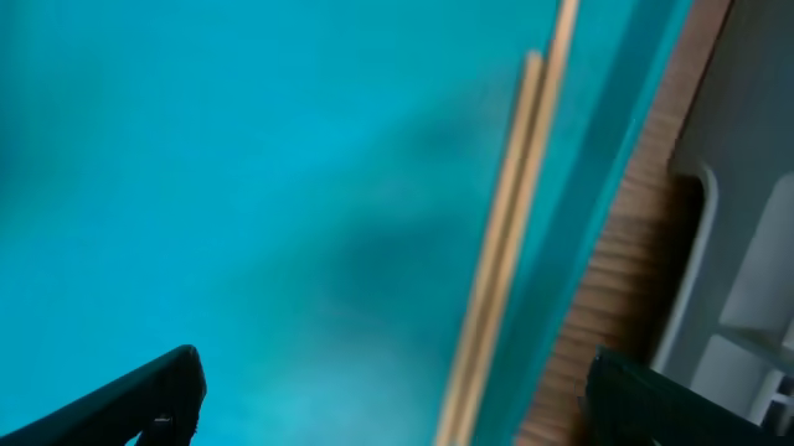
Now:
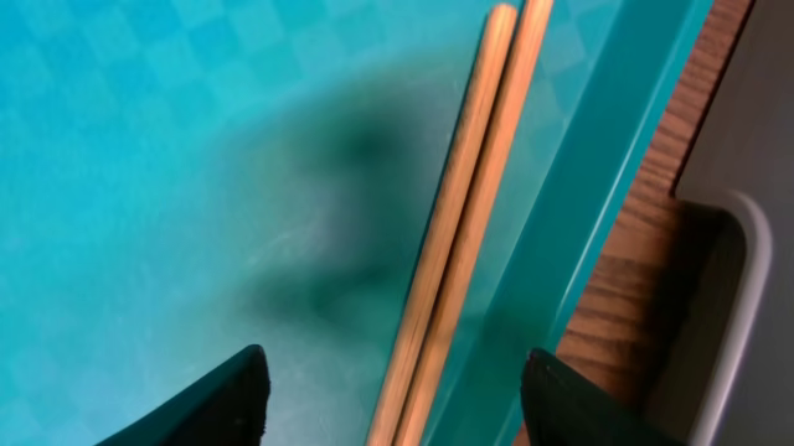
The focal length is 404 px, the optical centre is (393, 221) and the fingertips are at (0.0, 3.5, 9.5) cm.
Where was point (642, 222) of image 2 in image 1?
[647, 190]
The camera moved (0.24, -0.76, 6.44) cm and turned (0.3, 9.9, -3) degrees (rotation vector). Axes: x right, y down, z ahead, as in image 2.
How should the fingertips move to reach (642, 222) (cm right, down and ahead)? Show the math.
Same point in image 1: (647, 190)
Lens distortion: small
With the camera's turn undone = (647, 190) rotated by (-0.3, -9.9, 3) degrees = (559, 205)
Disparity in x = 559 - 642 = -83 px
Pixels from centre = 559 - 393 = 166 px
Depth = (focal length * move right - pixels from centre * move ahead) / disparity = (404 * 0.24 - 166 * 6.44) / (-83) = (96.96 - 1069.04) / (-83) = -972.08 / (-83) = 11.7 cm
Right of the camera = (x - centre x) * depth / focal length = (642 - 393) * 11.7 / 404 = 7.2 cm
Down from the camera = (y - centre y) * depth / focal length = (222 - 221) * 11.7 / 404 = 0.0 cm
Offset = (right, down, depth) - fingertips = (7.2, 0.0, 11.7) - (0.0, 3.5, 9.5) = (7.2, -3.5, 2.2) cm
Between the fingers? no
